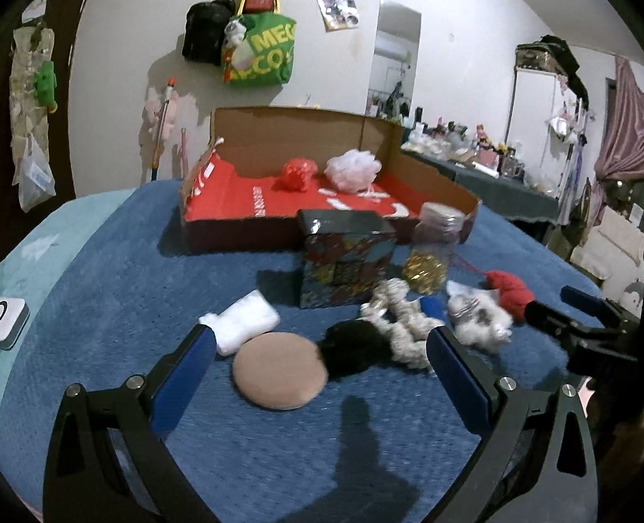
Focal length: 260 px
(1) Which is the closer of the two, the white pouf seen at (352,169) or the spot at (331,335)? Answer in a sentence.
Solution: Checking the white pouf seen at (352,169) against the spot at (331,335), the one with less depth is the spot at (331,335).
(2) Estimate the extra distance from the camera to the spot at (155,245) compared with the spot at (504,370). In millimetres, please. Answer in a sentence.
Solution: Compared with the spot at (504,370), the spot at (155,245) is farther from the lens by 85 mm.
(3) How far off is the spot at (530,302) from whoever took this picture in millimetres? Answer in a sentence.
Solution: As far as I can tell, the spot at (530,302) is 142 mm from the camera.
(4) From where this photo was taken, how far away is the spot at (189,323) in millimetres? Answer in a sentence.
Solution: In camera coordinates, the spot at (189,323) has a depth of 160 mm.
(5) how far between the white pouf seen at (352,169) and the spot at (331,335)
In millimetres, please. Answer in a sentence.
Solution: The Euclidean distance from the white pouf seen at (352,169) to the spot at (331,335) measures 328 mm.
